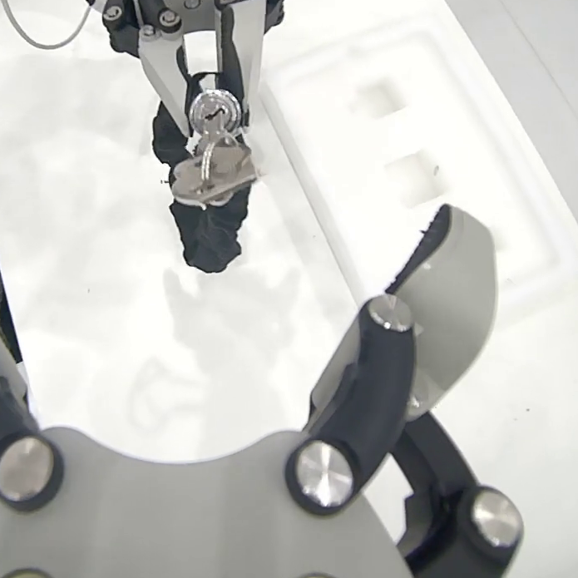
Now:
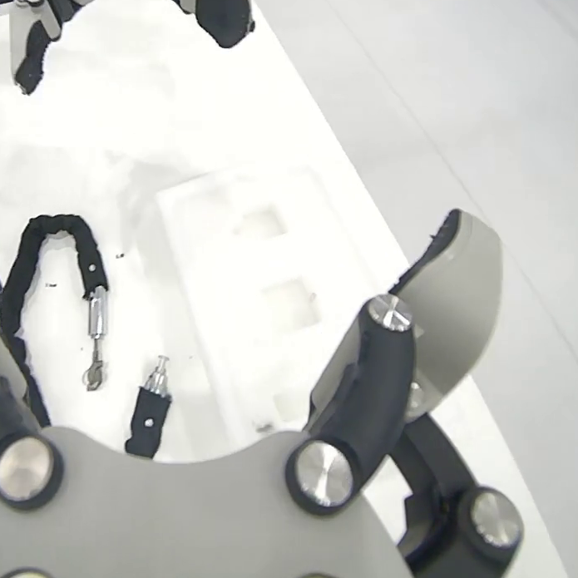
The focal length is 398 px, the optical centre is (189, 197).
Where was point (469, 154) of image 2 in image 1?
[539, 9]
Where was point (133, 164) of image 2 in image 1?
hidden
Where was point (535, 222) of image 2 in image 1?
out of view
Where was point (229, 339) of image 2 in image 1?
[358, 215]
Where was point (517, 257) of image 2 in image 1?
out of view
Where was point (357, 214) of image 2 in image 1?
[474, 82]
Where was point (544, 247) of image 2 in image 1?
out of view
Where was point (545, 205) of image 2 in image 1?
out of view
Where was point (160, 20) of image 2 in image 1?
out of view
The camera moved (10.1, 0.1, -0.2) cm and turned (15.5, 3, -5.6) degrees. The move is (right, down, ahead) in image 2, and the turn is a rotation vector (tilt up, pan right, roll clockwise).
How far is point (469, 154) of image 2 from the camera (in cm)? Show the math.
Match in image 1: (539, 9)
Lens distortion: too large to triangulate
Depth by eye ≈ 120.6 cm
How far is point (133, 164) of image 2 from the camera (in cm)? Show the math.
Match in image 1: hidden, so can't triangulate
Depth by eye ≈ 50.3 cm
